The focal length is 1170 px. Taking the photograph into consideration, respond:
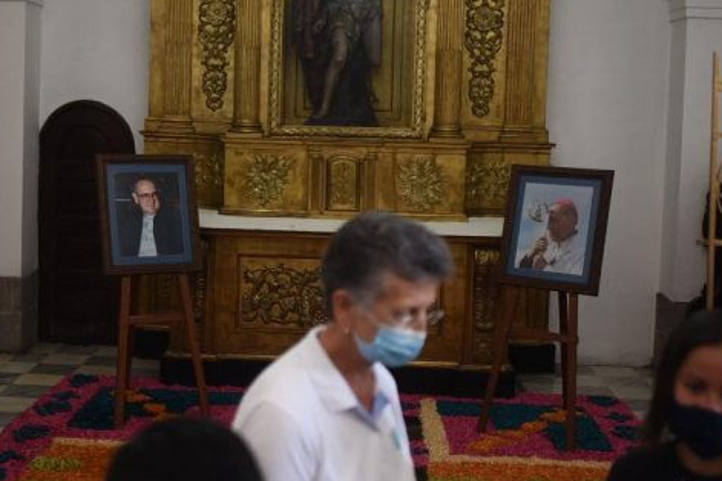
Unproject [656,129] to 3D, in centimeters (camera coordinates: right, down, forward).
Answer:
(217, -82, 869)

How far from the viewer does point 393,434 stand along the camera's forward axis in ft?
8.11

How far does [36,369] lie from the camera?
8065mm

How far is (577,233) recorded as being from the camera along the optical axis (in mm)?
6520

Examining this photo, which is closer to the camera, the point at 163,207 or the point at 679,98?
the point at 163,207

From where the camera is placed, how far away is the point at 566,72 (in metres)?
8.65

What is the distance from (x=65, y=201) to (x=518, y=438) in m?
3.97

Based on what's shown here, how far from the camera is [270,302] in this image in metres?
7.77

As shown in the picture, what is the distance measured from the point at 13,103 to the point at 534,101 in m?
3.75

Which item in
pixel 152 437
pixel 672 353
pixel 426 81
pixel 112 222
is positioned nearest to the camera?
pixel 152 437

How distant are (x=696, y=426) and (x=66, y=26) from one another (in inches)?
286

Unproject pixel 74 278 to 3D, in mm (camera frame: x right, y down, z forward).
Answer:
(-2168, 283, 8786)

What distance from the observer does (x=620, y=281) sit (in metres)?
8.86

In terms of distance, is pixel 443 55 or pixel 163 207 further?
pixel 443 55

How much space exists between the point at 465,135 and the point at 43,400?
11.2 feet

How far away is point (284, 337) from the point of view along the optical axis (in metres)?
7.76

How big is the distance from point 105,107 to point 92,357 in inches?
72.6

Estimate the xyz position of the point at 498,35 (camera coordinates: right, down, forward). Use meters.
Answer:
(0.98, -1.46, 8.34)

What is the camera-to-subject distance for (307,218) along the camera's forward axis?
26.5 ft

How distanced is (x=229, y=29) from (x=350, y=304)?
6.23 meters

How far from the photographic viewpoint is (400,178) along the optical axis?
8.19 metres

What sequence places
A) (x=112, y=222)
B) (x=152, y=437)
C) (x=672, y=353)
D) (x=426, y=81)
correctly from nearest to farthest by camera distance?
(x=152, y=437) < (x=672, y=353) < (x=112, y=222) < (x=426, y=81)

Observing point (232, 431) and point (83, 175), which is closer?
point (232, 431)
